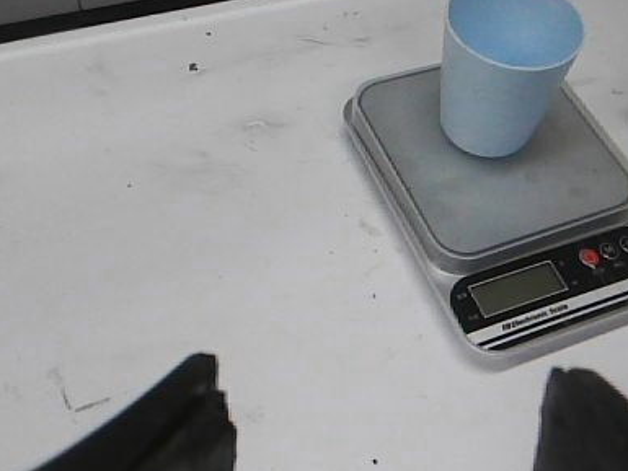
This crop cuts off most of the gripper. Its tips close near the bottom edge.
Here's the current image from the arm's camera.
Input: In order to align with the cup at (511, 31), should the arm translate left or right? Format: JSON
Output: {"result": "right"}
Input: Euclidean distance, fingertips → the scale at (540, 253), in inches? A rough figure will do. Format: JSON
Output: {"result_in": 14}
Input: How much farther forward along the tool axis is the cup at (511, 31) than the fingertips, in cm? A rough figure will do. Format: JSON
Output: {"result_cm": 37}
